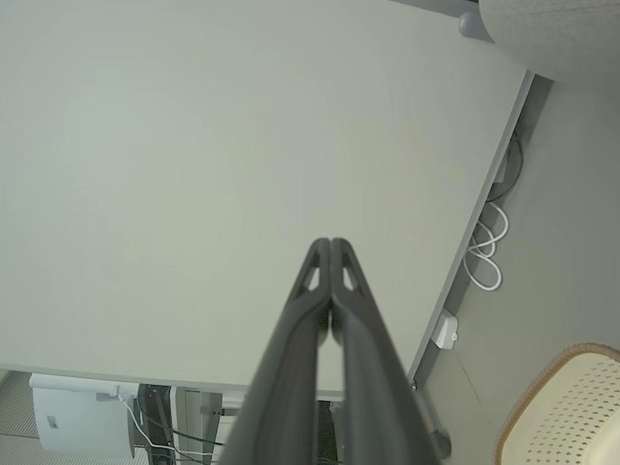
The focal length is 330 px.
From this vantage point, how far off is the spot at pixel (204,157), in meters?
The spot at pixel (204,157) sits about 0.637 meters away.
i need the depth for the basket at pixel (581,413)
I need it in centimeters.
That's 40.9 centimeters.
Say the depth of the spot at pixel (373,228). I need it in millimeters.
Roughly 713 millimeters.
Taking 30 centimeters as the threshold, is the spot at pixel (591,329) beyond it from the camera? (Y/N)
Y
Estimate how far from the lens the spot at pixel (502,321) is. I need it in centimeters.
67.5 centimeters or so.
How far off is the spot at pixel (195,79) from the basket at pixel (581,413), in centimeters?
About 79.1 centimeters, straight-line.
